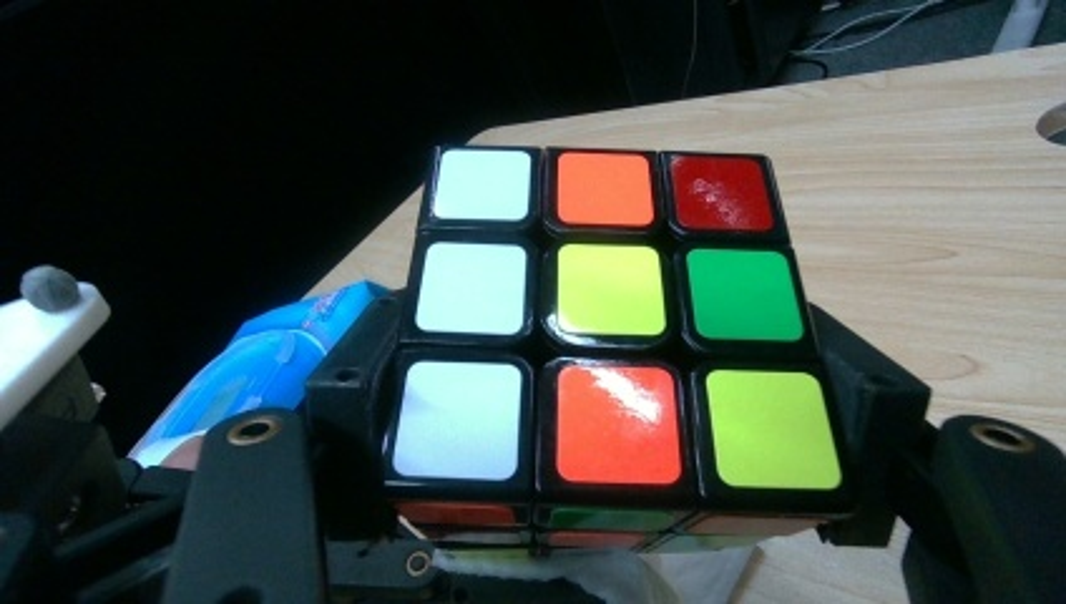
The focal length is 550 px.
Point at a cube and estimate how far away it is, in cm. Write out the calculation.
Position in the image: (604, 328)
Edge pixels: (397, 345), (817, 352)
Size in pixels = √((817 − 397)² + (352 − 345)²) = 420 px
Real size ≈ 6.0 cm
Depth = focal length × real size ÷ size in pixels = 550 × 6.0 ÷ 420 = 7.9 cm
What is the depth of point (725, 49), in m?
1.42
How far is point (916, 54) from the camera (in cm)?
147.8
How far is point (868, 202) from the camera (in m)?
0.29
